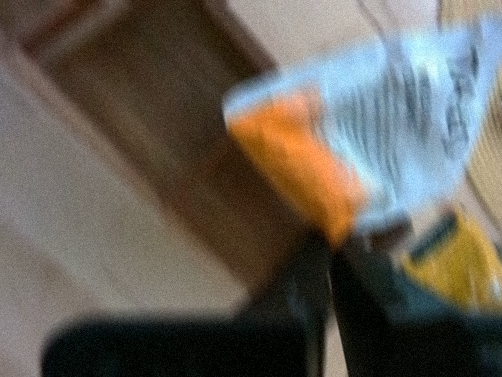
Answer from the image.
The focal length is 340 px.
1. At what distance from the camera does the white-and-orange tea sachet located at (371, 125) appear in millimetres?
approximately 94 millimeters
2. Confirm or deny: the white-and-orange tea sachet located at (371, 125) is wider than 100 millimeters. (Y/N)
N
